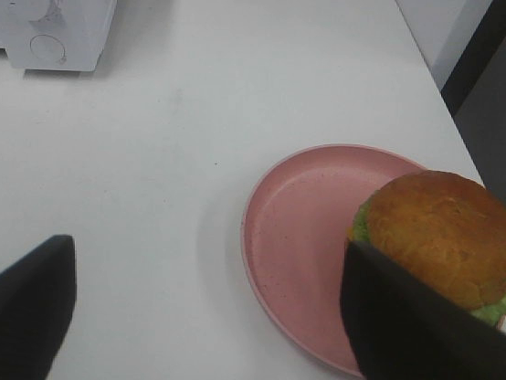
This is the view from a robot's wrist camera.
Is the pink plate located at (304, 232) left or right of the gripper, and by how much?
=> right by 84 millimeters
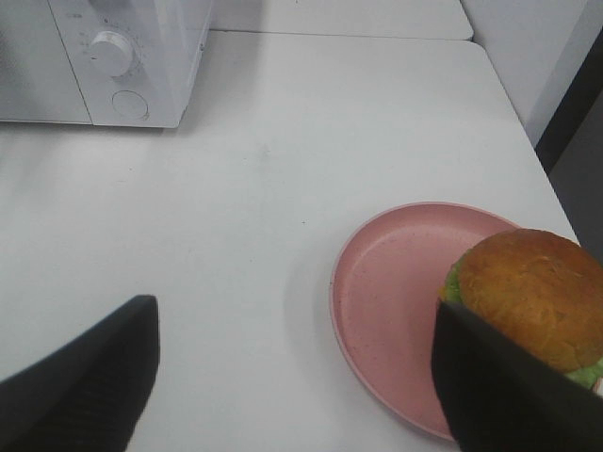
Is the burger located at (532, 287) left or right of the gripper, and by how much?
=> right by 150 millimeters
